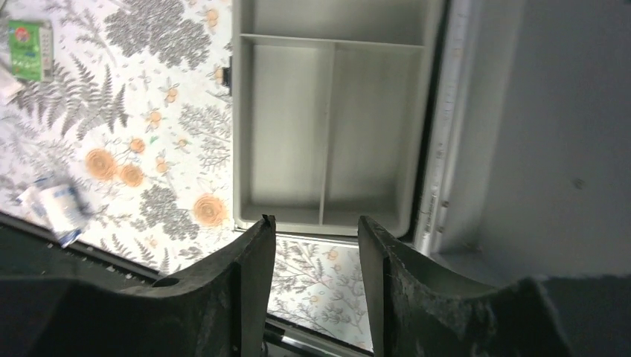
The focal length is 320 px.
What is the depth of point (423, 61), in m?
0.236
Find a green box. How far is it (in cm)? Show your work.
Pixel: (29, 33)
Edge pixels: (30, 22), (31, 80)
Apparent size = sqrt((31 - 30)^2 + (80 - 22)^2) = 58 px
Real size ≈ 6.1 cm
Depth = focal length * real size / apparent size = 320 * 6.1 / 58 = 33.7 cm
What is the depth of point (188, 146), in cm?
38.0
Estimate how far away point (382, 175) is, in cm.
28.8
